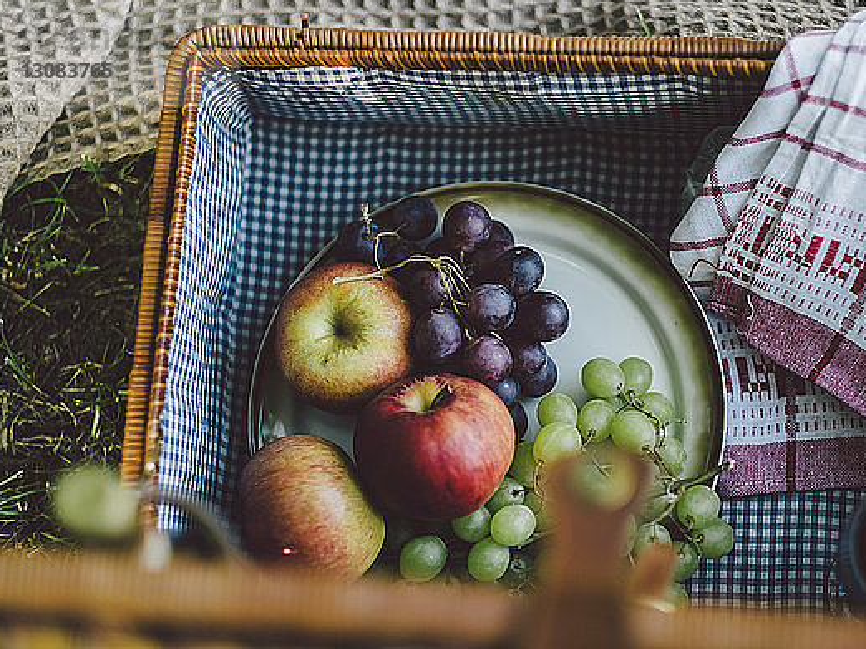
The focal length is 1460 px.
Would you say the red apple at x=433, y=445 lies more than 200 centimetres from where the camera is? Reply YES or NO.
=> NO.
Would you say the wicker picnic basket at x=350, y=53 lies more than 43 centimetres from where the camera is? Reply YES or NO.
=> YES.
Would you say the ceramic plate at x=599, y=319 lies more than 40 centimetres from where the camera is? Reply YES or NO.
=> YES.
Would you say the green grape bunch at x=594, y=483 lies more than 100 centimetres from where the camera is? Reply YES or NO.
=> NO.
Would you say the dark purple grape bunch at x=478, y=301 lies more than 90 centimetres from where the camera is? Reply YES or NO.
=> NO.
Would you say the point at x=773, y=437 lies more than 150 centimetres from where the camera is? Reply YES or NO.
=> NO.
